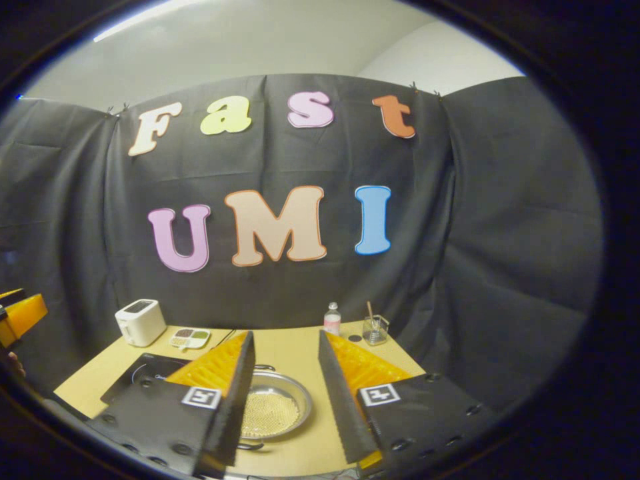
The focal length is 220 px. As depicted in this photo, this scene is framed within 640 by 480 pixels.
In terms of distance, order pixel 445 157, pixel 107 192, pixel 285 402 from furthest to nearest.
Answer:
pixel 445 157, pixel 107 192, pixel 285 402

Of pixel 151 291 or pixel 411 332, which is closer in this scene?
pixel 151 291

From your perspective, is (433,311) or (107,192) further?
(433,311)

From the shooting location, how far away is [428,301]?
40.30 inches

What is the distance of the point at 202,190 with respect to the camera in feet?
2.471

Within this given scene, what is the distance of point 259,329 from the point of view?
2.752 ft

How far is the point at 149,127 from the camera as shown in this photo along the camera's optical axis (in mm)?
646

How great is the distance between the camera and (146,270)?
0.689m

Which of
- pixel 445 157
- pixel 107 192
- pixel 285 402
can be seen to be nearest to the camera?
pixel 285 402

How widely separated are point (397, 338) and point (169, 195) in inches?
54.36

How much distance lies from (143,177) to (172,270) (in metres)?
0.501

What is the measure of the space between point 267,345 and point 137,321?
52.8 centimetres

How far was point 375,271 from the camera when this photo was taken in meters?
0.966

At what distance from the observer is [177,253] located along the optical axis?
0.728m

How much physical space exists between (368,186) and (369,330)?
0.688 meters

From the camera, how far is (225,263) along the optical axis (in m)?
0.796

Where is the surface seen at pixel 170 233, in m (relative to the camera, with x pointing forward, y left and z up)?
(0.715, 0.605, 0.037)

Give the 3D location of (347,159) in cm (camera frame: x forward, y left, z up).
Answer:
(89.8, -13.6, 41.2)

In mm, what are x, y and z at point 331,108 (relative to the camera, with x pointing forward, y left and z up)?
(862, -87, 728)

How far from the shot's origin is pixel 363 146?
0.907 meters

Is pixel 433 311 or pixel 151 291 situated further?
pixel 433 311

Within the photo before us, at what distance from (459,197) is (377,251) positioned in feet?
1.922

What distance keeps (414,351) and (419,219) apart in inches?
32.67
